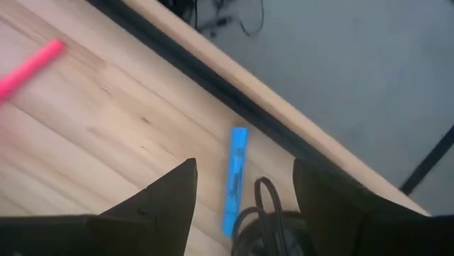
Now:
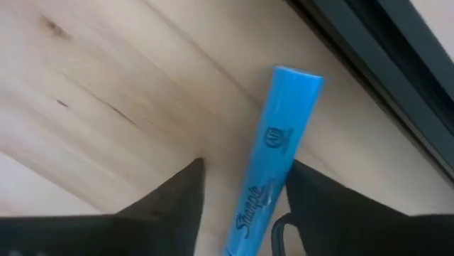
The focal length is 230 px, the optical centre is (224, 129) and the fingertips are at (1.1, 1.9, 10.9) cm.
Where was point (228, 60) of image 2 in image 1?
[209, 125]
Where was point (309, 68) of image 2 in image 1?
[240, 124]
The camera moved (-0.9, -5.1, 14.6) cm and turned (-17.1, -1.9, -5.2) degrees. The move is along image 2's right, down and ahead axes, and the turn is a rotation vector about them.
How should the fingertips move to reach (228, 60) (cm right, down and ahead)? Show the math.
Same point in image 1: (209, 125)
Lens distortion: small, but the shift is too small to rely on once the turn is undone
Depth by eye ~ 9.1 cm
Right of the camera = (x - centre x) * depth / focal length = (228 - 224) * 9.1 / 230 = 0.2 cm
Down from the camera = (y - centre y) * depth / focal length = (60 - 129) * 9.1 / 230 = -2.7 cm
From the fingertips = (right, down, depth) - fingertips = (0.2, -2.7, 9.1) - (1.1, 1.9, 10.9) = (-0.9, -4.6, -1.8) cm
Between the fingers? no
